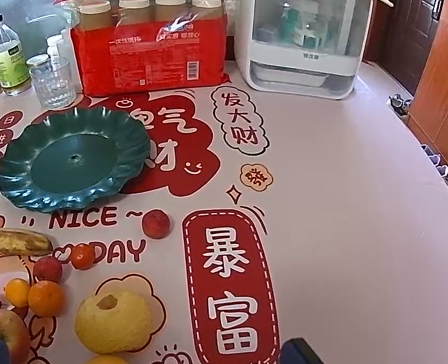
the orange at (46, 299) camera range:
28.2 centimeters
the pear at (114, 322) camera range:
25.0 centimeters
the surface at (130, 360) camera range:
28.0 centimeters
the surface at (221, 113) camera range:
59.8 centimeters
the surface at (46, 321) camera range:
29.3 centimeters
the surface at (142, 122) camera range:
51.0 centimeters
